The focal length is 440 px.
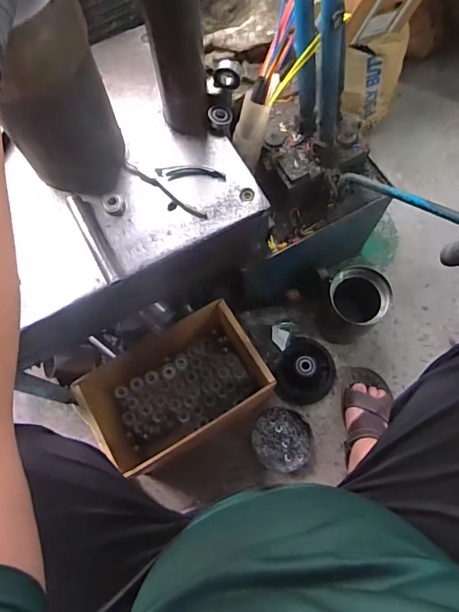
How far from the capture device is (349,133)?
0.743m

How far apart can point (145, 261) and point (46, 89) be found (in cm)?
22.1

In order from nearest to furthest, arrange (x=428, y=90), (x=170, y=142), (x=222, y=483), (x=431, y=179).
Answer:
(x=170, y=142) → (x=222, y=483) → (x=431, y=179) → (x=428, y=90)

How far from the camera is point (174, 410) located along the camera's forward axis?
3.039 ft

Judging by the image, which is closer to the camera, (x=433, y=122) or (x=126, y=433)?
(x=126, y=433)

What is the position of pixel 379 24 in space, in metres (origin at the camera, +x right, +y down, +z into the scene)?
(0.335, -0.632, 0.984)

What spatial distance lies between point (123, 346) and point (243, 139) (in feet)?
1.649

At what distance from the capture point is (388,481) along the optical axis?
1.776 ft

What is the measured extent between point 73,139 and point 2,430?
0.372 m

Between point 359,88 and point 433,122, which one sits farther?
point 433,122

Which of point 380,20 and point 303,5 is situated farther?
point 380,20

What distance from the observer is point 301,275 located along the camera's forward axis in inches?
36.03

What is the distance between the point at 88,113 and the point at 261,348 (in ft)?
1.859

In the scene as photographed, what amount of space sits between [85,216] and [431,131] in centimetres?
100.6

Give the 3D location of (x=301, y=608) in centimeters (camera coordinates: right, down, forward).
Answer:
(5.1, 21.6, 31.4)

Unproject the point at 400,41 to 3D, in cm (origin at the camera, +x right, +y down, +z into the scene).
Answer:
(40.8, -63.0, 104.7)

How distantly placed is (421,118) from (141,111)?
871 millimetres

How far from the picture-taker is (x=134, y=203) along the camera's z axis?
1.975 feet

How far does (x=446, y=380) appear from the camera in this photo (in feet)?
1.666

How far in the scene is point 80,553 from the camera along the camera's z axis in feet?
1.572

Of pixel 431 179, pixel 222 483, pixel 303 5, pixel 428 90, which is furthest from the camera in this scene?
pixel 428 90

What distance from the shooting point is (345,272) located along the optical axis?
33.42 inches

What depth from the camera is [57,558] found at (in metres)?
0.466
